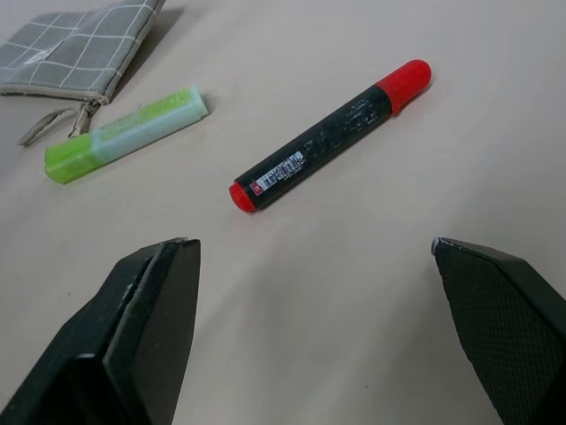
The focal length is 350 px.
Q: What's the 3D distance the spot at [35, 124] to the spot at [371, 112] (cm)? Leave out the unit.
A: 22.0
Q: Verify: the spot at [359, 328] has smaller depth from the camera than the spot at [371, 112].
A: yes
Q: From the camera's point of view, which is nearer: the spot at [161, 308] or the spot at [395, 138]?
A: spot at [161, 308]
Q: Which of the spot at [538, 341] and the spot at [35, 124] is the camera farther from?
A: spot at [35, 124]
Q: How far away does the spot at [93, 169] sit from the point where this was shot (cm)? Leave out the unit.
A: 19.1
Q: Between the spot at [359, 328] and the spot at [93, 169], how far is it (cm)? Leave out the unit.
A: 16.2
